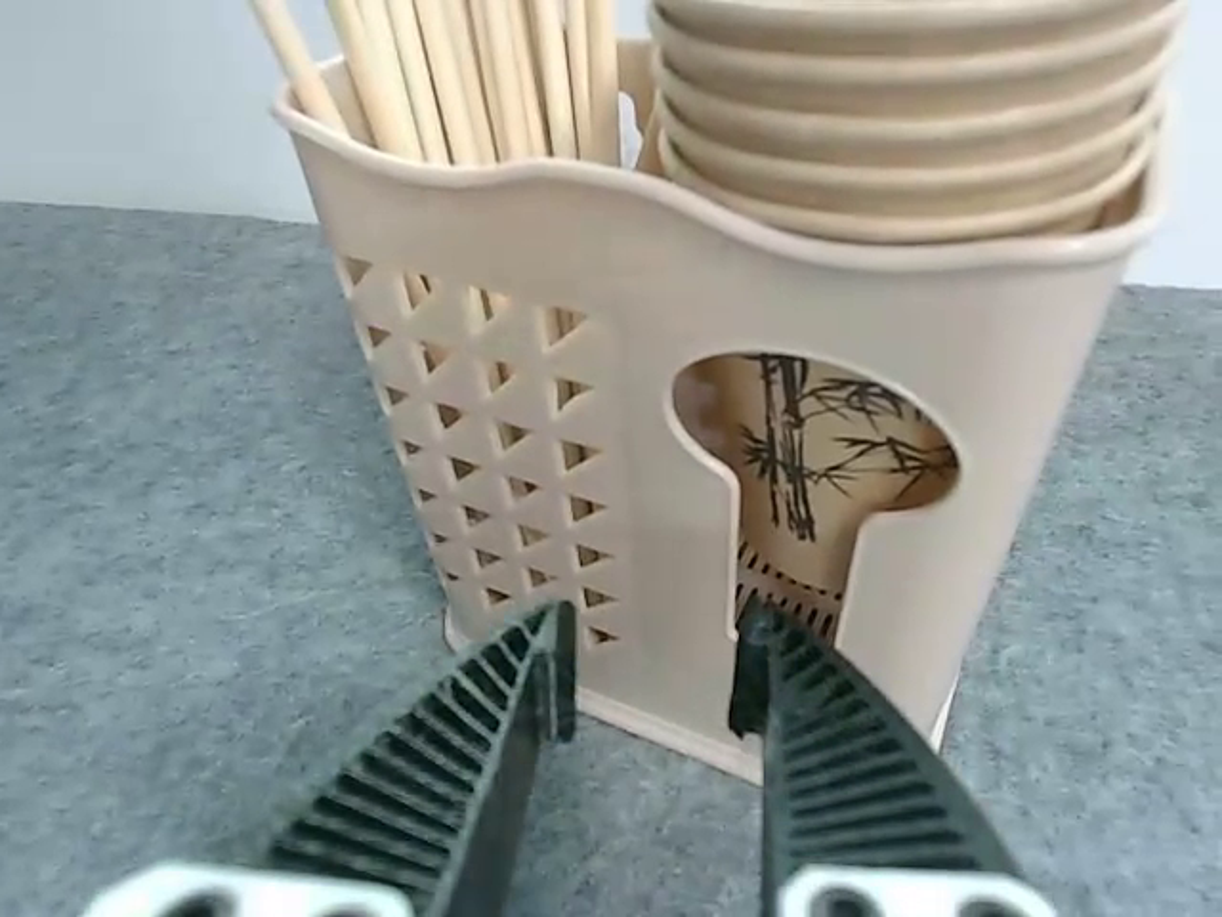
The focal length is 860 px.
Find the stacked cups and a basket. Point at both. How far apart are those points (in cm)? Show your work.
Stacked cups: pixel (907, 115), depth ≈ 10.4 cm
Basket: pixel (575, 325), depth ≈ 15.5 cm
Gap in the image plane ≈ 4.7 cm
Depth gap = 15.5 - 10.4 = 5.1 cm
Total distance = √(gap in the image plane² + depth gap²) = √(4.7² + 5.1²) = 6.9 cm
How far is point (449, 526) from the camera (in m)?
0.216
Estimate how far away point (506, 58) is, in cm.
19.0
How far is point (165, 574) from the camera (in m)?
0.282
